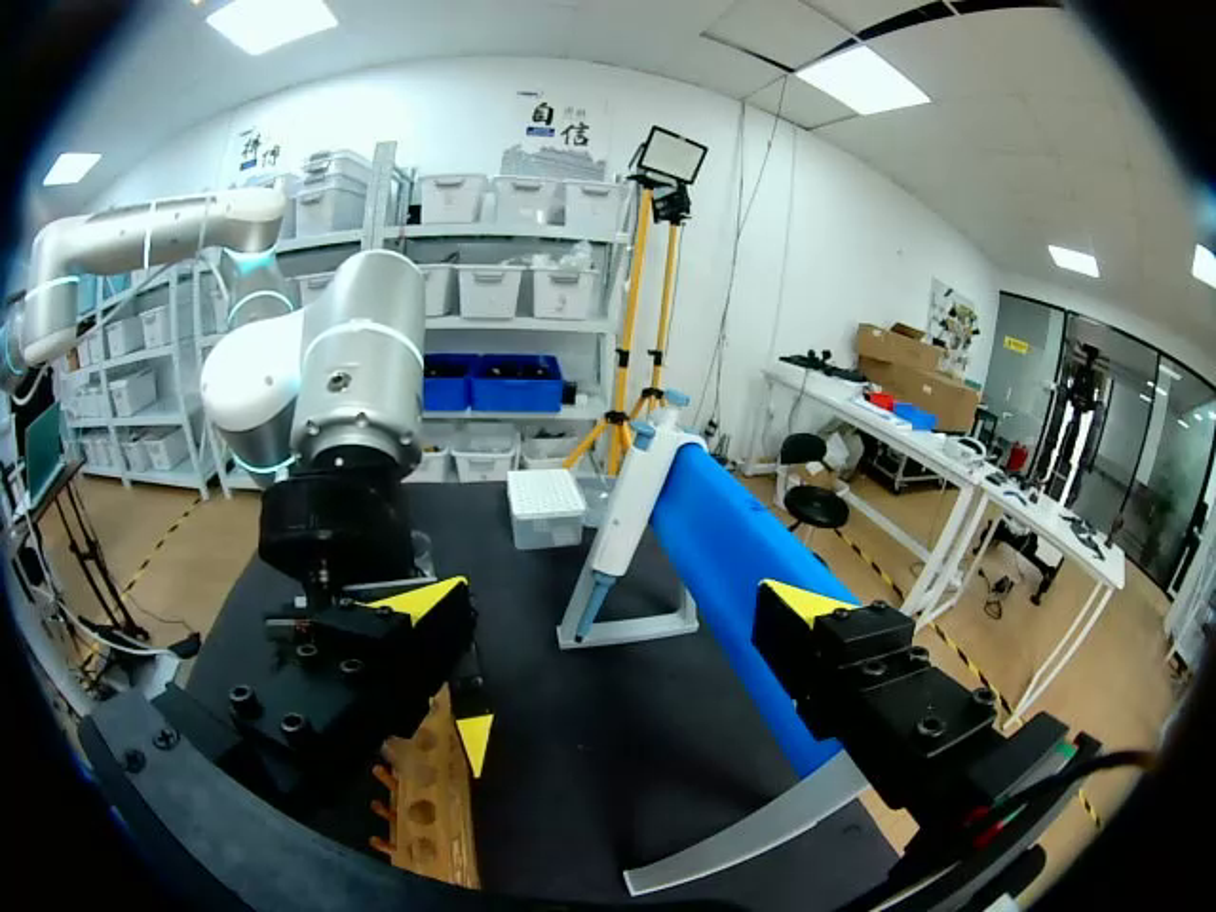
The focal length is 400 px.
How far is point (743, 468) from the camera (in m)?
2.73
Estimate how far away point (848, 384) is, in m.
1.86
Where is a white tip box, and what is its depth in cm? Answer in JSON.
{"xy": [548, 506], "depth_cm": 55.9}
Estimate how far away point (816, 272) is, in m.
2.51
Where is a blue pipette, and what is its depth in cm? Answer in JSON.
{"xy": [639, 498], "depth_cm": 28.0}
